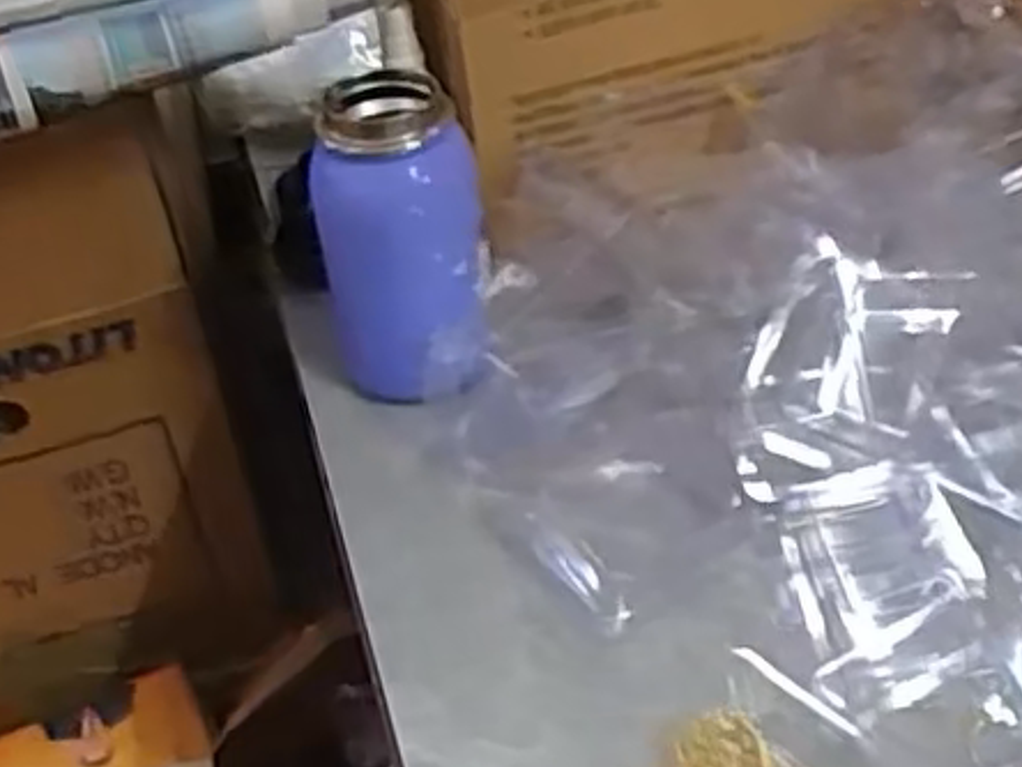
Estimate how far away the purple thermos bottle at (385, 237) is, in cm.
58.9
